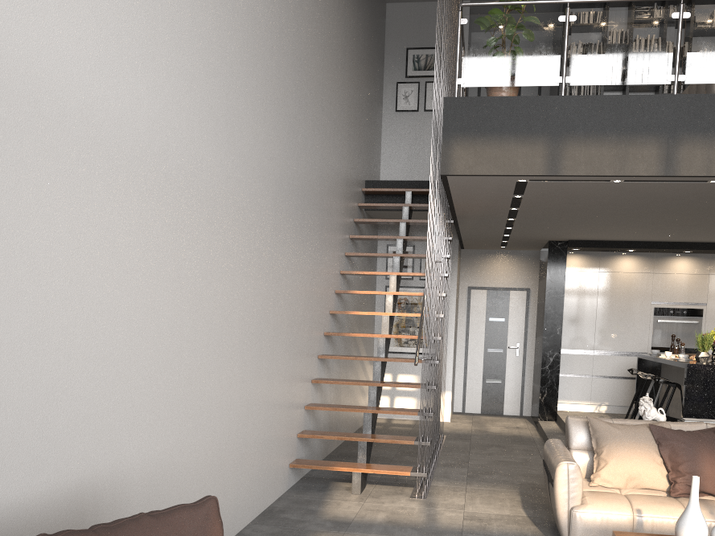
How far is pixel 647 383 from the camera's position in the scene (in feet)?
29.3

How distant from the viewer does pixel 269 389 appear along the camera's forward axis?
17.4 feet

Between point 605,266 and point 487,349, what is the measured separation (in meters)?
2.29

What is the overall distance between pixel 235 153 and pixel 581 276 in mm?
6860

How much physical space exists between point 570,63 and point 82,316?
14.4ft

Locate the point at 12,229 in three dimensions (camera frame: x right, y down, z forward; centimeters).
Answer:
(-115, -12, 243)

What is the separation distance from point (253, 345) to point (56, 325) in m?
2.32

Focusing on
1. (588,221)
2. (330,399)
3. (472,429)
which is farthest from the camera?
(472,429)

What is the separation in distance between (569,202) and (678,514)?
3.43m

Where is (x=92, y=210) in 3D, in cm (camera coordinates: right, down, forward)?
(-106, -22, 292)

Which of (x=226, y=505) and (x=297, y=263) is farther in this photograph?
(x=297, y=263)

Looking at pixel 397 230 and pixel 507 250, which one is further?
pixel 507 250

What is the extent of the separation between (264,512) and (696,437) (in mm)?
3129

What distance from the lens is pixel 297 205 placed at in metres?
6.04

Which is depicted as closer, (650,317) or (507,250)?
(650,317)

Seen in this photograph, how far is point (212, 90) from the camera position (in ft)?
13.8

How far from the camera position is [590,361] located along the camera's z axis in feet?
32.8

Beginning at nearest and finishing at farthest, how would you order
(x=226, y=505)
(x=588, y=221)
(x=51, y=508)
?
(x=51, y=508), (x=226, y=505), (x=588, y=221)

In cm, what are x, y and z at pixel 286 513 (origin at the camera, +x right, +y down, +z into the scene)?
(-54, 183, 509)

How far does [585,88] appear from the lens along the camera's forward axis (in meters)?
9.80

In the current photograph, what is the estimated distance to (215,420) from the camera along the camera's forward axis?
420 centimetres

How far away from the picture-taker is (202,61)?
4069 mm

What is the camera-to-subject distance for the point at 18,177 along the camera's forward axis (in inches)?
97.6
